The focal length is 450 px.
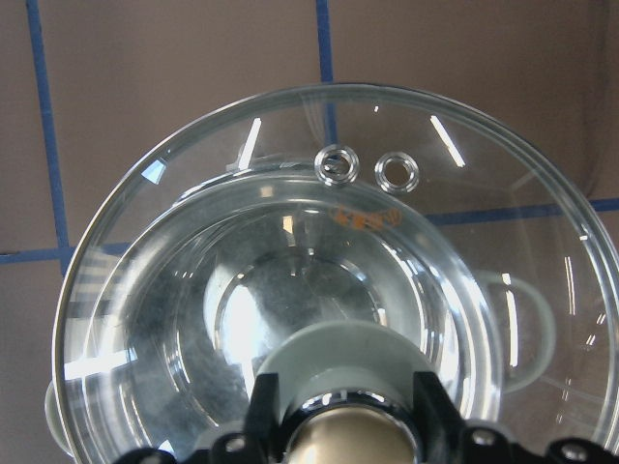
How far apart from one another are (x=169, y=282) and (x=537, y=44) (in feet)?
1.068

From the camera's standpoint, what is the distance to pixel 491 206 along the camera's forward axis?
1.035ft

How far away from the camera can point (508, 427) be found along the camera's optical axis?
0.337m

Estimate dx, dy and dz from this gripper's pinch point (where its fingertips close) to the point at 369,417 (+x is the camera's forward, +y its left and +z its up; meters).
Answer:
(-0.031, -0.005, 0.006)

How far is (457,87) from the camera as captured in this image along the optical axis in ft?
1.164

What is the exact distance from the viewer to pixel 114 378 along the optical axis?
0.202 m

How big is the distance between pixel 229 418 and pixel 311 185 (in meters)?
0.141

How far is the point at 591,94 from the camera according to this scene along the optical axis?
351 mm

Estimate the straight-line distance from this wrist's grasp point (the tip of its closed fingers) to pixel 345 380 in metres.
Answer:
0.026

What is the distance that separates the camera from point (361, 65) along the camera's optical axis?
1.170 ft

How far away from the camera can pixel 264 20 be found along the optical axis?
356 millimetres

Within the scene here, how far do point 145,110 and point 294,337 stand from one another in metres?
0.284

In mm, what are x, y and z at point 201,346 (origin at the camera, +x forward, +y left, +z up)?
(253, 64, -67)

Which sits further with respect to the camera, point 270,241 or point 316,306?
point 316,306

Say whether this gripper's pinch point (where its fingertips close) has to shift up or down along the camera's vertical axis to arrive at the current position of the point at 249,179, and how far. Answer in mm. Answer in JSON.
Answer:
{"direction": "up", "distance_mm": 83}

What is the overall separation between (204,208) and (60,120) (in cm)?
24.5

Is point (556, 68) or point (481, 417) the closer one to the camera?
point (481, 417)

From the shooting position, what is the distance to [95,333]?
0.635 feet

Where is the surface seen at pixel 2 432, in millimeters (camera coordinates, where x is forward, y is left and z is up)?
(402, 284, -185)

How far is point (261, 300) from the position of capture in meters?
0.277

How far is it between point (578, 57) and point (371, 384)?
337mm

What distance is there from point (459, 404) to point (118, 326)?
0.195 metres

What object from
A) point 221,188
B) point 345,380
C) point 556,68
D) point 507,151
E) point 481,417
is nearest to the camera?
point 345,380

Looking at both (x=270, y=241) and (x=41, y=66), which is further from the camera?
(x=41, y=66)

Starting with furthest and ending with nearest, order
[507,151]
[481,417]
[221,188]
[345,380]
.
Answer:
[481,417] > [221,188] > [507,151] > [345,380]

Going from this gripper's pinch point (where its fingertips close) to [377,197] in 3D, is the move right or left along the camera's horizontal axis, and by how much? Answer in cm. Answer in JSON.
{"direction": "right", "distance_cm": 2.3}

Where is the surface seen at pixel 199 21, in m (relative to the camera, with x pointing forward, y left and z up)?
(0.358, 0.093, 0.167)
